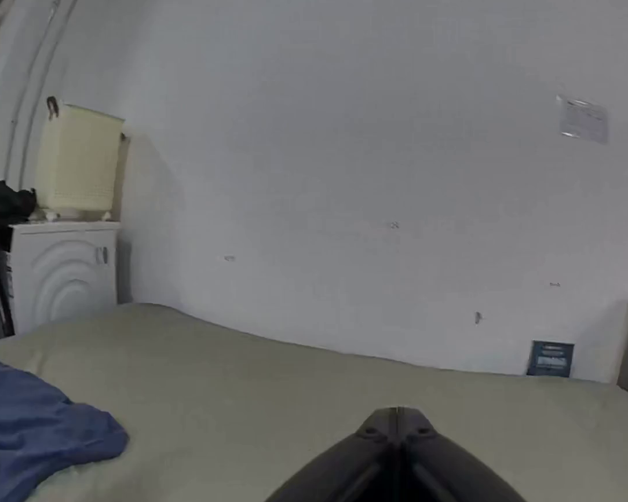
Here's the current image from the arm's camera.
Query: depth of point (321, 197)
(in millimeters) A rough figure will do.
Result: 1186 mm
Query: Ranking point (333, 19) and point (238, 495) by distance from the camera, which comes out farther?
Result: point (333, 19)
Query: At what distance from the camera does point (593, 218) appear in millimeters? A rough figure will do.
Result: 867 mm
